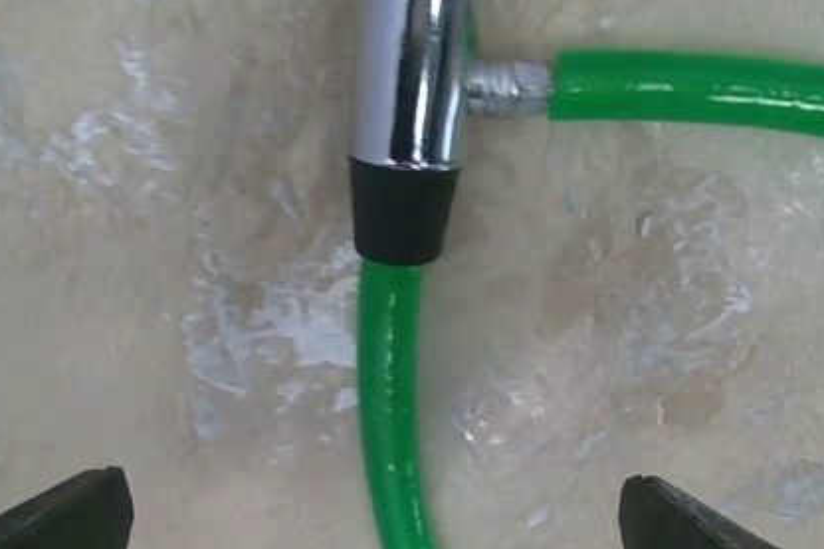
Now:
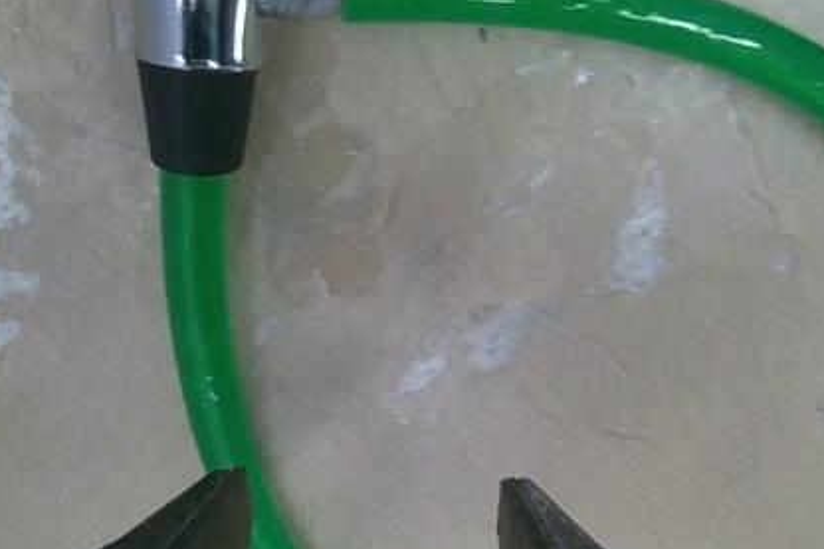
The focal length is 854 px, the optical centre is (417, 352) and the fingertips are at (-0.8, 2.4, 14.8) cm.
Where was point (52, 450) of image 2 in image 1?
[353, 512]
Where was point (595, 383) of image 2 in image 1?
out of view
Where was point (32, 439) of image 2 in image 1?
[340, 497]
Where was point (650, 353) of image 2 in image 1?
out of view
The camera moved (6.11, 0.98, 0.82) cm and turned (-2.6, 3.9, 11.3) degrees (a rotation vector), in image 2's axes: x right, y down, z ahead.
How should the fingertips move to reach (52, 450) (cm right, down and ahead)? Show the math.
In image 1: (353, 512)
Lens distortion: small
Without the rotation = (353, 512) rotated by (2.6, -3.9, -11.3) degrees = (324, 488)
Disparity in x = 324 - 52 = 272 px
Pixels from centre = 324 - 417 = -93 px
Depth = (focal length · move right - pixels from centre · move ahead) / disparity = (854 · 6.11 - (-93) · 0.82) / 272 = (5217.94 - (-76.26)) / 272 = 5294.2 / 272 = 19.5 cm
Right of the camera = (x - centre x) · depth / focal length = (52 - 417) · 19.5 / 854 = -8.3 cm
Down from the camera = (y - centre y) · depth / focal length = (450 - 352) · 19.5 / 854 = 2.2 cm
From the fingertips = (right, down, depth) - fingertips = (-8.3, 2.2, 19.5) - (-0.8, 2.4, 14.8) = (-7.5, -0.2, 4.7) cm
Would the fingertips close on that exact spot? no
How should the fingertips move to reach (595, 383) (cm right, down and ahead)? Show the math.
In image 1: out of view, so can't triangulate
Depth ≈ 19.9 cm
Right of the camera = (x - centre x) · depth / focal length = (595 - 417) · 19.9 / 854 = 4.1 cm
Down from the camera = (y - centre y) · depth / focal length = (383 - 352) · 19.9 / 854 = 0.7 cm
From the fingertips = (right, down, depth) - fingertips = (4.1, 0.7, 19.9) - (-0.8, 2.4, 14.8) = (4.9, -1.7, 5.1) cm
Would the fingertips close on that exact spot? no
